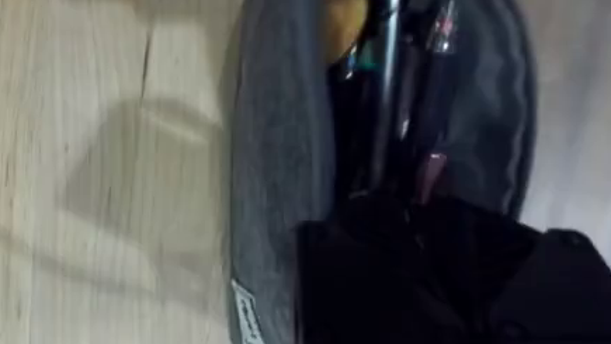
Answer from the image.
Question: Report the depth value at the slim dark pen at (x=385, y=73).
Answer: 0.237 m

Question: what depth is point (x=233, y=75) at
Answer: 0.256 m

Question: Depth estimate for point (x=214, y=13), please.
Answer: 0.248 m

